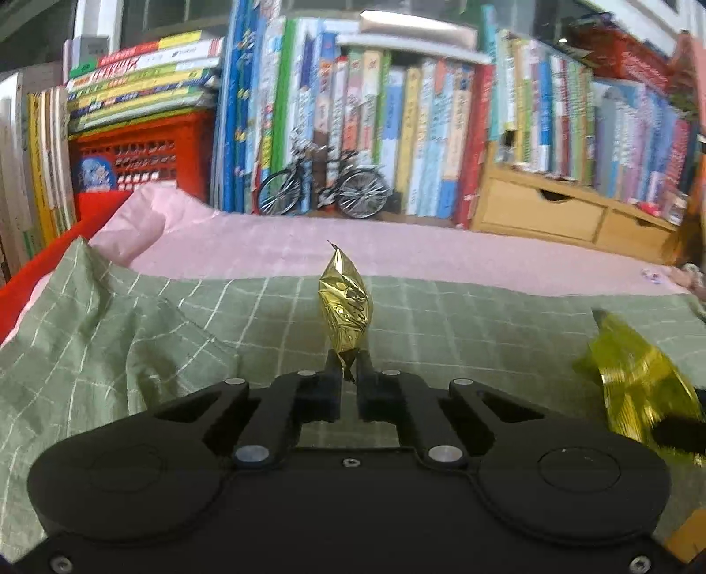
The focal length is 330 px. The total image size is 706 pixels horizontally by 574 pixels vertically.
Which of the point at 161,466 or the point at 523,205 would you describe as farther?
the point at 523,205

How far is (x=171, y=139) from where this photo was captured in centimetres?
33.8

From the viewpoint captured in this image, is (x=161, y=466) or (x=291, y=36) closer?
(x=161, y=466)

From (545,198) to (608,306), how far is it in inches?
7.82

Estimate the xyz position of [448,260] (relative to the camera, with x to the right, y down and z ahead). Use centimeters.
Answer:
(10.8, -2.0, 35.3)

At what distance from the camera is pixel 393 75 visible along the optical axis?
1.239 ft

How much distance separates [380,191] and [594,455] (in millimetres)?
421

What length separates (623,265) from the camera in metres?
0.402

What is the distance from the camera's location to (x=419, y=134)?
417mm

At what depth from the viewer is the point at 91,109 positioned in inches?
11.82

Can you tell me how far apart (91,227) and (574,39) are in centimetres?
88.9

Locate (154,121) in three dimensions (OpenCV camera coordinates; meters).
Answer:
(-0.239, -0.191, 0.318)

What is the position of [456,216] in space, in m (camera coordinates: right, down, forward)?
(0.153, -0.090, 0.454)

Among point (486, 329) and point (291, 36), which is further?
point (291, 36)

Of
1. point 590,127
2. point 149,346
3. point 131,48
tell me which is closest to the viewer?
point 149,346

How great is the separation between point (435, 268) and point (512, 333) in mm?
112

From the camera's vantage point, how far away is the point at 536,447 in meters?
0.056

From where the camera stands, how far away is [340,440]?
6.35 inches

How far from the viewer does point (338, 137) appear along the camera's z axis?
0.407 m

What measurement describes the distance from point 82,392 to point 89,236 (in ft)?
0.679

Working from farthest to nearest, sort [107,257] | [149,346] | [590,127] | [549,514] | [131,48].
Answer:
[590,127] > [131,48] > [107,257] > [149,346] > [549,514]

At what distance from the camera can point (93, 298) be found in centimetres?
20.6

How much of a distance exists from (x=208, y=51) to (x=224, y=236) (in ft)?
0.763
